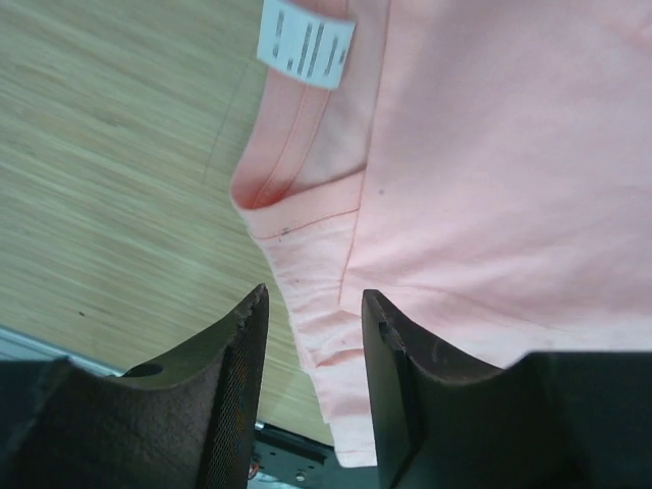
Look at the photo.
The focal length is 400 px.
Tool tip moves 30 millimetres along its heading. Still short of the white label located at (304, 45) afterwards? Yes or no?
Yes
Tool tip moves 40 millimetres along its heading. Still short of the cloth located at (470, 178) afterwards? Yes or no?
Yes
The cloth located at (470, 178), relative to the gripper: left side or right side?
right
